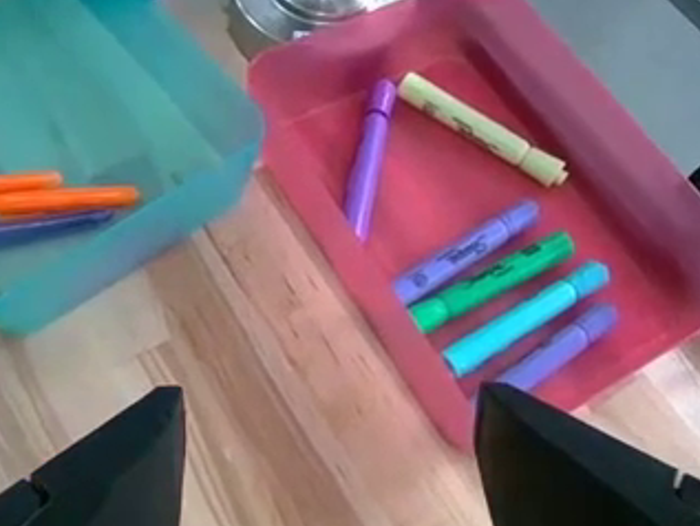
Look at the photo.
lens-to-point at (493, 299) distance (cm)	43.1
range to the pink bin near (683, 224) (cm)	43.4
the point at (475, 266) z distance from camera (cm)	43.9
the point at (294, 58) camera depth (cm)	42.6
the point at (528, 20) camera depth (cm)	46.4
